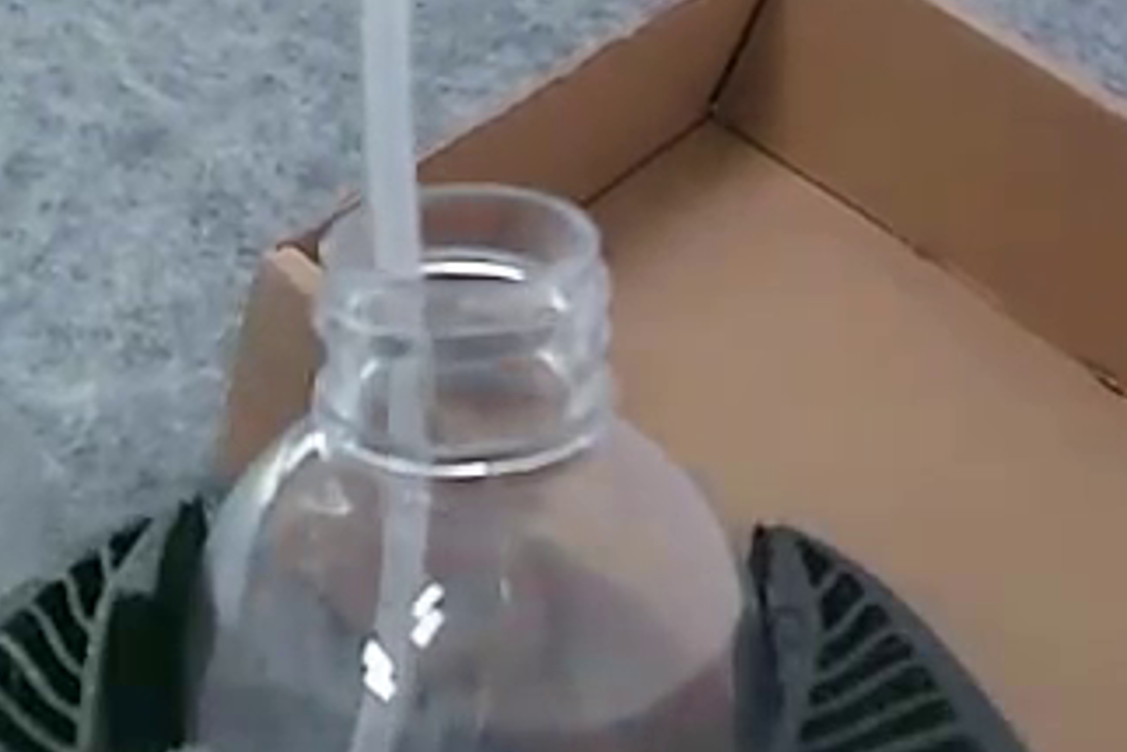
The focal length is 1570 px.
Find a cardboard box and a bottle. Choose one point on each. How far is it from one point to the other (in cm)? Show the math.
Cardboard box: at (953, 316), depth ≈ 31.2 cm
Bottle: at (477, 585), depth ≈ 11.6 cm
Difference in the image plane ≈ 10.1 cm
Depth difference = 31.2 - 11.6 = 19.6 cm
Straight-line distance = sqrt(difference in the image plane^2 + depth difference^2) = sqrt(10.1^2 + 19.6^2) = 22.0 cm
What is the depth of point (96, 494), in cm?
24.7
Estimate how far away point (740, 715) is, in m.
0.117
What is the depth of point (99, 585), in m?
0.118
